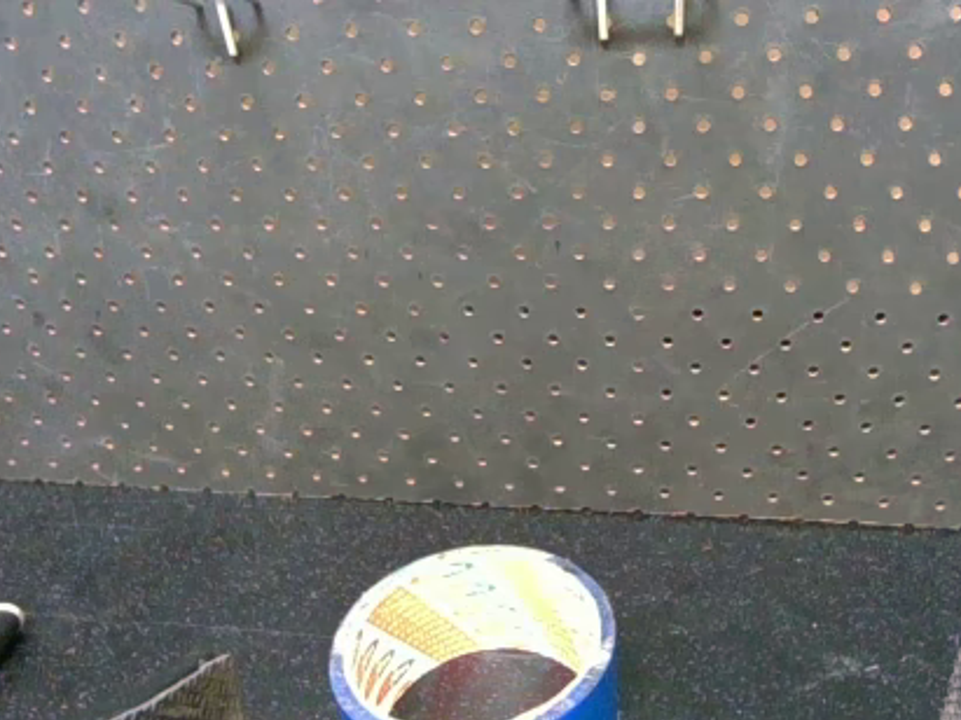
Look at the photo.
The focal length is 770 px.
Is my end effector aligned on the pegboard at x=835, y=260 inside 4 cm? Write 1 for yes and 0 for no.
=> 0
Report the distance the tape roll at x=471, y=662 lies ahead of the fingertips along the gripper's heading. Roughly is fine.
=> Approximately 0.15 m.
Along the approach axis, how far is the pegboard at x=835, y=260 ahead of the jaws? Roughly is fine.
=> Approximately 0.24 m.
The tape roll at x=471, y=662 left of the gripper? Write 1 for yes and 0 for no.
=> 1
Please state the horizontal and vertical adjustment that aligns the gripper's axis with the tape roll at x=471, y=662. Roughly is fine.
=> Left 0.05 m, down 0.15 m.
